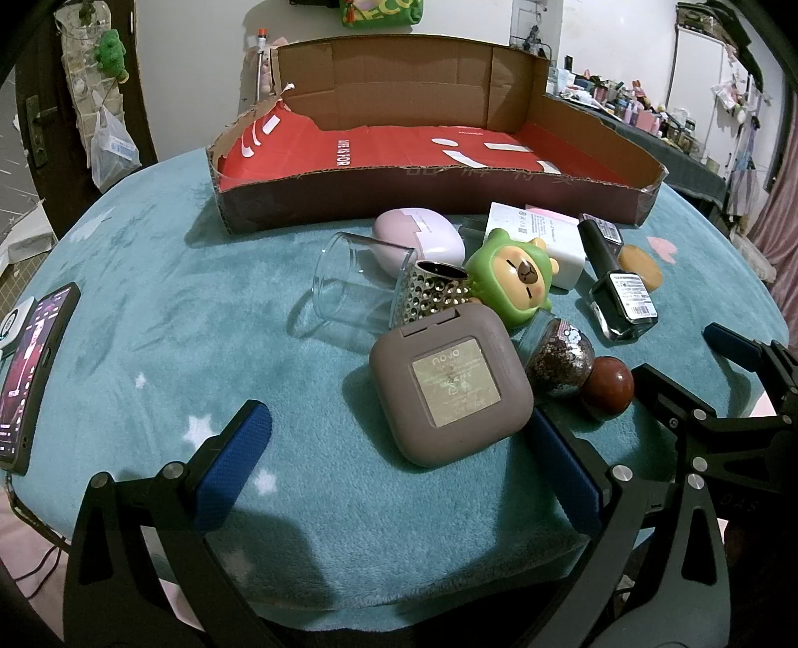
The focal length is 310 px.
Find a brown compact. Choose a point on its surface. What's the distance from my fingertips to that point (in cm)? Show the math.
Where the fingertips would meet: at (396, 399), depth ≈ 13.1 cm
Brown compact: at (453, 386), depth ≈ 9.3 cm
Forward = object depth − fingertip depth = 9.3 − 13.1 = -3.8 cm
Right of the fingertips ≈ 1.8 cm
Down from the fingertips ≈ -1.4 cm
Straight-line distance = √(forward² + right² + down²) = √((-3.8)² + 1.8² + (-1.4)²) = 4.4 cm
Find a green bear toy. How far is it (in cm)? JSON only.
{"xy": [511, 273], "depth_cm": 11.9}
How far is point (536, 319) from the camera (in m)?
0.11
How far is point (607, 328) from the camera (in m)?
0.13
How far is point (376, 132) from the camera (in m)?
0.34
